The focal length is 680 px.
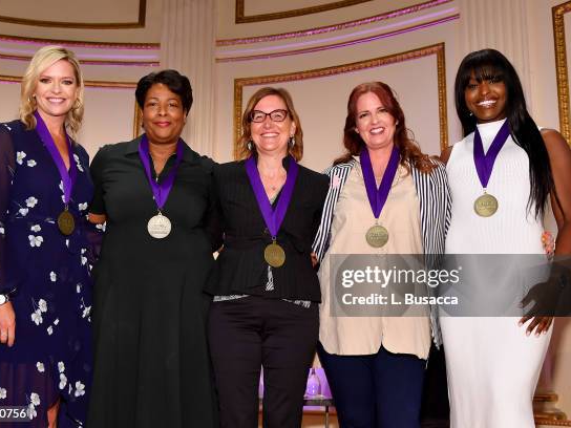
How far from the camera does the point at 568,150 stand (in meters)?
2.77

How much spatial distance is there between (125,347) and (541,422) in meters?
2.91

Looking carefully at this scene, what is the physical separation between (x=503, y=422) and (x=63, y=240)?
1.78 metres

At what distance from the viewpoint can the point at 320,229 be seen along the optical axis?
2.79 meters

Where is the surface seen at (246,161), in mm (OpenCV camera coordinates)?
(-164, -221, 2841)

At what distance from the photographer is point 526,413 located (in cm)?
252

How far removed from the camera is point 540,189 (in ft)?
8.84

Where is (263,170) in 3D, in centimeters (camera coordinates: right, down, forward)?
(-9, -18, 282)

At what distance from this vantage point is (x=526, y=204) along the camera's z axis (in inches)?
106

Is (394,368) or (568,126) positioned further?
(568,126)

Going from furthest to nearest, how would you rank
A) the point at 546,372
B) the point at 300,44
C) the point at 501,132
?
the point at 300,44, the point at 546,372, the point at 501,132

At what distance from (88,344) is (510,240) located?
1.71 m

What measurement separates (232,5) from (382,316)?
4.28m

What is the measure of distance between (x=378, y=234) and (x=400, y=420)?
2.26ft

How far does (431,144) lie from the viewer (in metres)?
5.19

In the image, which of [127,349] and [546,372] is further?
[546,372]

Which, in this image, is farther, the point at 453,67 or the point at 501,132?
the point at 453,67

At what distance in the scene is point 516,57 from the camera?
478 cm

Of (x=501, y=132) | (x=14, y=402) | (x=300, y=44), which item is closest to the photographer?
(x=14, y=402)

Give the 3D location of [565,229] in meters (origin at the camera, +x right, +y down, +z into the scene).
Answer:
(1.11, 0.06, 2.75)

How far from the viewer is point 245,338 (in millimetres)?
2537

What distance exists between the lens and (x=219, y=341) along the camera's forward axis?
2558mm

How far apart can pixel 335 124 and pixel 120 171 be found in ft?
10.0
